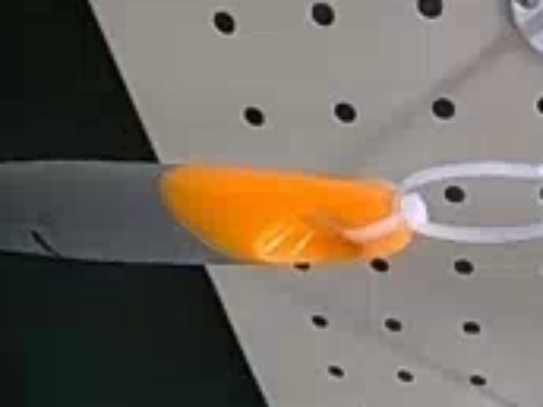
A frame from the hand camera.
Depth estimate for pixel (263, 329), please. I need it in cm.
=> 26.9 cm
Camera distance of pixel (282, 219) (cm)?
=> 11.7 cm
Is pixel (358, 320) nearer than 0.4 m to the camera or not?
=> yes
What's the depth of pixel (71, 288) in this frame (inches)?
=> 12.5 in
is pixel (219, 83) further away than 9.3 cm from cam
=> yes
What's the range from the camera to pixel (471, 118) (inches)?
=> 7.2 in
